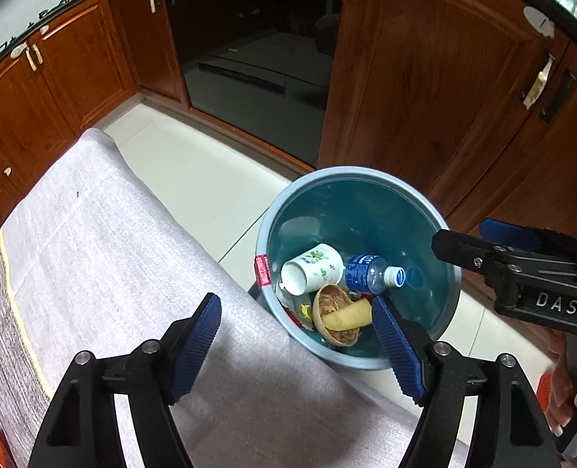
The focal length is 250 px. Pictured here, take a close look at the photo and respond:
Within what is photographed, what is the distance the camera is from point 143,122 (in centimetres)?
103.1

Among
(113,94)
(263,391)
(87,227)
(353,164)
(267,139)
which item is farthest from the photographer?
(113,94)

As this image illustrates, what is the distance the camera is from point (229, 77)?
24.73 inches

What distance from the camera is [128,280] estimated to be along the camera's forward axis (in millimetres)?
173

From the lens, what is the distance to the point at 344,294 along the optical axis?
405 millimetres

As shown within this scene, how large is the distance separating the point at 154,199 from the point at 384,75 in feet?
1.422

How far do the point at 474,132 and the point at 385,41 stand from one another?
0.228 m

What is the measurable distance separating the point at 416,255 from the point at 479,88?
0.999ft

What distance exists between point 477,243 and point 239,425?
0.607ft

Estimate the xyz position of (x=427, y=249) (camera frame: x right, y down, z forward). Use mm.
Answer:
(190, 22, 307)

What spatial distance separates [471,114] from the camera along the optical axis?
317 millimetres

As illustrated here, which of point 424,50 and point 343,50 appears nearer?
point 424,50

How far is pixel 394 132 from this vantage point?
465mm

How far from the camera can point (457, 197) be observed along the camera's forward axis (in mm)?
467

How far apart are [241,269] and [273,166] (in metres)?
0.385

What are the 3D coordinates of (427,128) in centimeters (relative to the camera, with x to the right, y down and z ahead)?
(26.7, -20.5, 40.5)

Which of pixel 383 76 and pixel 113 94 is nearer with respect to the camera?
pixel 383 76

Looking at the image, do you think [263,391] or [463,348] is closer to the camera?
[263,391]

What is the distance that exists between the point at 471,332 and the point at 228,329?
0.810m

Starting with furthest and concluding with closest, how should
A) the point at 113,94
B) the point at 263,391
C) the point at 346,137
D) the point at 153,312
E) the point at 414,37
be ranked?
the point at 113,94 > the point at 346,137 > the point at 414,37 > the point at 153,312 > the point at 263,391

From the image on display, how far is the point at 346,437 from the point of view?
125 mm

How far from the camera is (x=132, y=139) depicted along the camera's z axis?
0.972 m

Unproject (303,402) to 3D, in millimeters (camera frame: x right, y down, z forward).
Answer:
(9, 111, 139)
